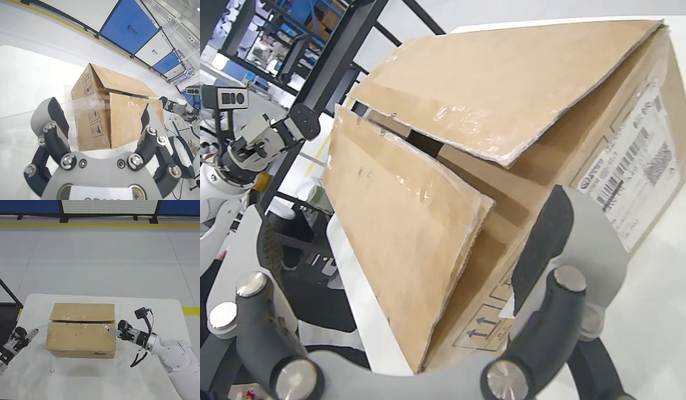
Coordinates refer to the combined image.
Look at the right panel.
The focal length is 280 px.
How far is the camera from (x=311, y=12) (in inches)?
98.31

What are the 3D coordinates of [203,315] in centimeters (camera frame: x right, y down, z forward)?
(-61.7, 30.5, 68.7)

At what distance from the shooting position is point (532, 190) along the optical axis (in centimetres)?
16.4

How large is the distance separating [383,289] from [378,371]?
0.954ft

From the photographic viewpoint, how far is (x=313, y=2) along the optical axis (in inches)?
99.78

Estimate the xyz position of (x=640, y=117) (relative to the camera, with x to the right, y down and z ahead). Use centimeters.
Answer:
(11.9, -4.9, 17.2)

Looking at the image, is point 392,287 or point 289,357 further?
point 392,287

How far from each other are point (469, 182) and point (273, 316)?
0.15 m

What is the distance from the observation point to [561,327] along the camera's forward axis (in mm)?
69

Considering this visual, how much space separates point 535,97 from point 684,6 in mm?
1205

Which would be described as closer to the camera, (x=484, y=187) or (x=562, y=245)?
(x=562, y=245)

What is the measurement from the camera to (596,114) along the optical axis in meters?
0.15

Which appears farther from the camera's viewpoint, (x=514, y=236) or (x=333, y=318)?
(x=333, y=318)

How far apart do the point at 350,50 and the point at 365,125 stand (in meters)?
0.51

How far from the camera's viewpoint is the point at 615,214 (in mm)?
204

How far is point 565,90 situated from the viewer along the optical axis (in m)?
0.15

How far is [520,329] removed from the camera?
0.07 metres

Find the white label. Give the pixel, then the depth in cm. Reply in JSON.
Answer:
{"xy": [634, 149], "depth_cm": 18.3}
